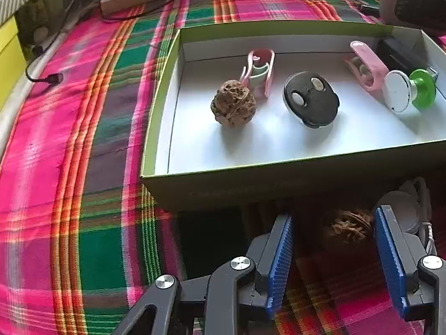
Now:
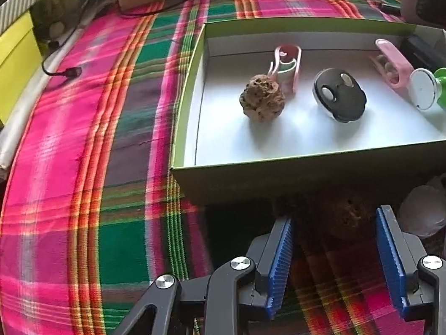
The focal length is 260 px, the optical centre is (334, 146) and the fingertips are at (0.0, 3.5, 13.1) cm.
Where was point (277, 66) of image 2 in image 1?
[250, 70]
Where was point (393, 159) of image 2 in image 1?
[365, 164]
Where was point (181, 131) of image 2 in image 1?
[152, 139]
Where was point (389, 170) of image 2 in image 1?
[359, 175]
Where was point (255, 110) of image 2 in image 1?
[225, 117]
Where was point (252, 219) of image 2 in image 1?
[223, 226]
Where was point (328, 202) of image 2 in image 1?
[300, 208]
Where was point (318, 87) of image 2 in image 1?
[288, 93]
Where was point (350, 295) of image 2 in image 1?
[320, 302]
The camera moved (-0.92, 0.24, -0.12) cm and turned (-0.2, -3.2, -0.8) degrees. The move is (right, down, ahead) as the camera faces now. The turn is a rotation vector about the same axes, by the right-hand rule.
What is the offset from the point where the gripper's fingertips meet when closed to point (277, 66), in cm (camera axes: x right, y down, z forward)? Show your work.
In image 1: (250, 70)
Lens distortion: too large to triangulate
Depth ≈ 17.8 cm
Right of the camera ≈ -4.1 cm
Down from the camera ≈ -5.8 cm
Offset = (right, down, depth) − fingertips = (-4.1, -5.8, 17.8) − (0.0, 3.5, 13.1) = (-4.1, -9.3, 4.7) cm
Between the fingers? no
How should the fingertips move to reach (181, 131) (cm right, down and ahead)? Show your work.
In image 1: (152, 139)
Lens distortion: too large to triangulate
Depth ≈ 11.5 cm
Right of the camera ≈ -7.7 cm
Down from the camera ≈ -0.8 cm
Offset = (right, down, depth) − fingertips = (-7.7, -0.8, 11.5) − (0.0, 3.5, 13.1) = (-7.7, -4.3, -1.6) cm
Between the fingers? no
